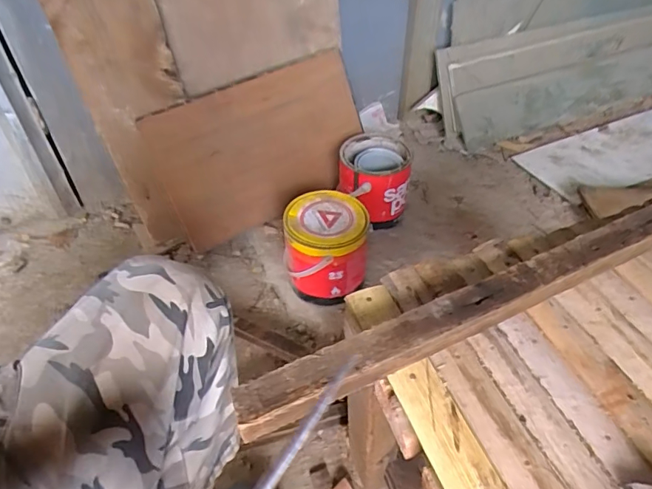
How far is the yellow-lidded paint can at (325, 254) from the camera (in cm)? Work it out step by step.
Edge pixels: (325, 189), (325, 305)
Real size ≈ 21.6 cm
Apparent size = 305 - 189 = 116 px
Focal length ≈ 470 px
Distance = focal length × real size / apparent size = 470 × 21.6 / 116 = 87.5 cm
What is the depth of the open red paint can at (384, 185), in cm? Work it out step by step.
Edge pixels: (375, 133), (375, 228)
Real size ≈ 21.5 cm
Apparent size = 228 - 133 = 95 px
Distance = focal length × real size / apparent size = 470 × 21.5 / 95 = 106.4 cm
